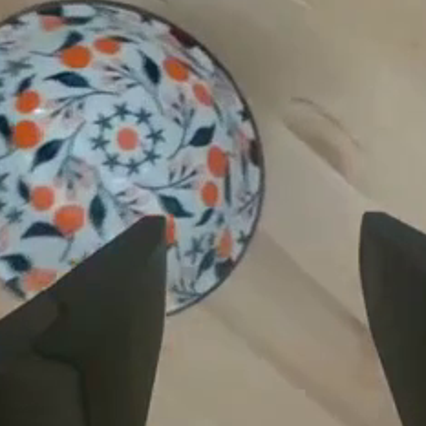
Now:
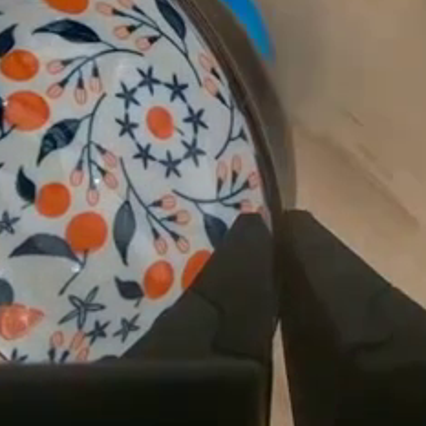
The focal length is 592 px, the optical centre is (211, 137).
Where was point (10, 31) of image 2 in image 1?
moved
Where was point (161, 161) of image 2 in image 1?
moved
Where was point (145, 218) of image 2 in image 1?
moved
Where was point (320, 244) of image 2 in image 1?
on the gripper
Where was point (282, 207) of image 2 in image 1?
on the gripper
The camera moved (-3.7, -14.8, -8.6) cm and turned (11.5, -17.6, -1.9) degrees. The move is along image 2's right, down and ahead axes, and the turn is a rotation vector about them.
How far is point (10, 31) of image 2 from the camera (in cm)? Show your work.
In image 1: it moved, so can't triangulate
Depth ≈ 15.9 cm
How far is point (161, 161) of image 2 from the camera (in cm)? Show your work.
In image 1: it moved, so can't triangulate
Depth ≈ 16.2 cm
